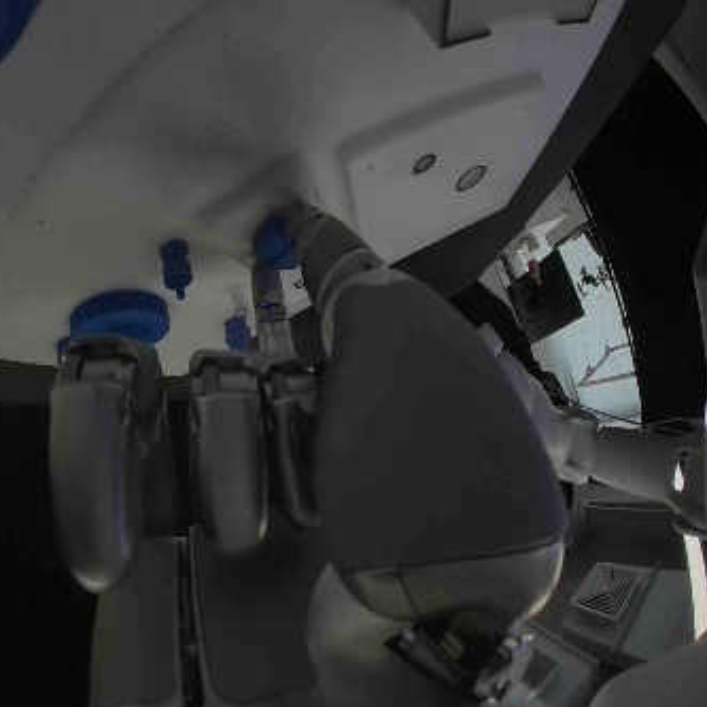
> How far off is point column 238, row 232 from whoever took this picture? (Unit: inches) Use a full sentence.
The estimated depth of point column 238, row 232 from the camera is 4.8 in.
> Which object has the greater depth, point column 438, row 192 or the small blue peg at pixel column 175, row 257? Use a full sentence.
Measured from the camera, the farther of point column 438, row 192 and the small blue peg at pixel column 175, row 257 is point column 438, row 192.
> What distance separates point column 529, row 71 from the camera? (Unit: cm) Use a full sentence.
Point column 529, row 71 sits 10.1 cm from the camera.
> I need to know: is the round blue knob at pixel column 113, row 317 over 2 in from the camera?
Yes
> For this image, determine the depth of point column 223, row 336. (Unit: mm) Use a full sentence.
In camera coordinates, point column 223, row 336 has a depth of 251 mm.
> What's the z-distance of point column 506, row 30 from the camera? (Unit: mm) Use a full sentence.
Point column 506, row 30 sits 77 mm from the camera.
